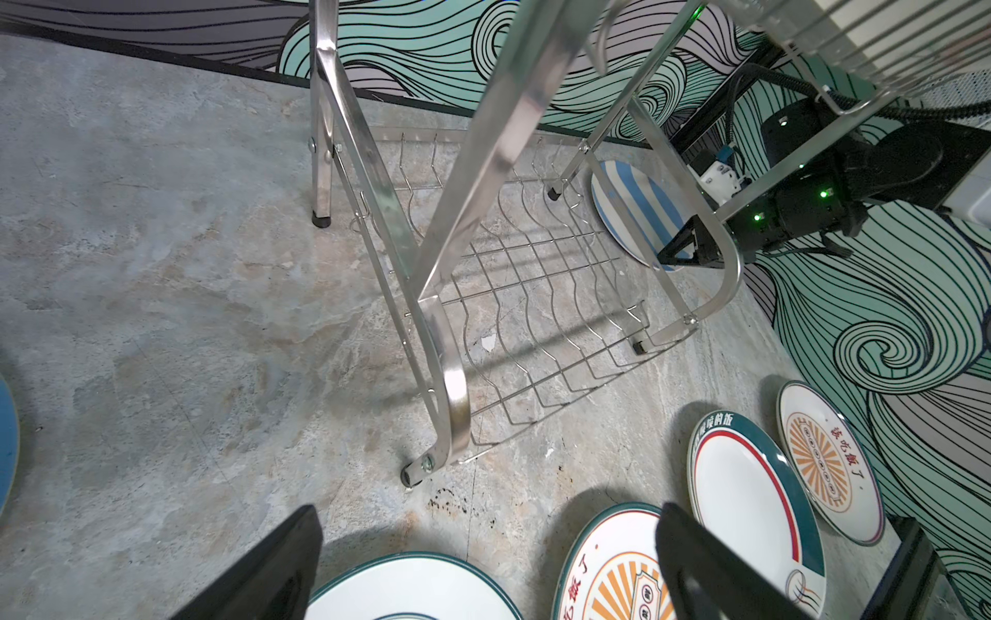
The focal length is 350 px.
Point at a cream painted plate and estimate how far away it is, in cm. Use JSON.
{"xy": [425, 586], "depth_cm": 22.9}
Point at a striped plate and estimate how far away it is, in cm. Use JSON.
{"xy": [658, 218], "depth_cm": 58.5}
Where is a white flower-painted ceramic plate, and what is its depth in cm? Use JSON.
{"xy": [824, 450], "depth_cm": 50.6}
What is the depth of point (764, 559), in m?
0.38
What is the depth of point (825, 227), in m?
0.36
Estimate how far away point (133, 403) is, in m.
0.22
